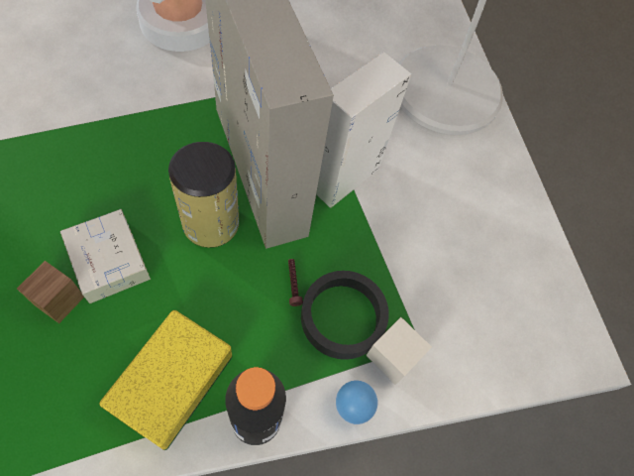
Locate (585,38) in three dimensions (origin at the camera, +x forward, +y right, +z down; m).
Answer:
(2.187, 1.072, -0.796)

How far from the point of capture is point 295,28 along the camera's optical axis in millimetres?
466

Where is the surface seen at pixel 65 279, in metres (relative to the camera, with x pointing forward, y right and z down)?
(0.557, -0.255, 0.042)

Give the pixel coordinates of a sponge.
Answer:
(167,380)

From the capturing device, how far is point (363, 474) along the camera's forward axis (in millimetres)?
1379

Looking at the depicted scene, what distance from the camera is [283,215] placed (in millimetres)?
589

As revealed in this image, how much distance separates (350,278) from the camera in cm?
61.4

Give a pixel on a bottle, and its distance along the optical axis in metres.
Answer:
(256, 406), 0.416 metres

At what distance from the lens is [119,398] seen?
20.51 inches

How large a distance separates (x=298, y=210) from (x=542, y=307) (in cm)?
31.2

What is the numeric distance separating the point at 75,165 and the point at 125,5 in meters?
0.28

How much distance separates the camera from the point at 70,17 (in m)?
0.78

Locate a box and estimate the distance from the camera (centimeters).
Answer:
(104,256), 59.2 centimeters

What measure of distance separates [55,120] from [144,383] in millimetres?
376

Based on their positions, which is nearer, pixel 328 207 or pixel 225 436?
pixel 225 436

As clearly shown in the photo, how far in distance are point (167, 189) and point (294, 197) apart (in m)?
0.19

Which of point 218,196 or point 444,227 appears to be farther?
point 444,227

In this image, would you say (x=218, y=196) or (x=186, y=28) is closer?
(x=218, y=196)

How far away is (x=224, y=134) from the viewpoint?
2.347 feet

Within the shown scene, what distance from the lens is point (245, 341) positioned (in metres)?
0.59

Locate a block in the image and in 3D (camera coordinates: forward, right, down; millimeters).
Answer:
(398,350), at (563, 84, 115)
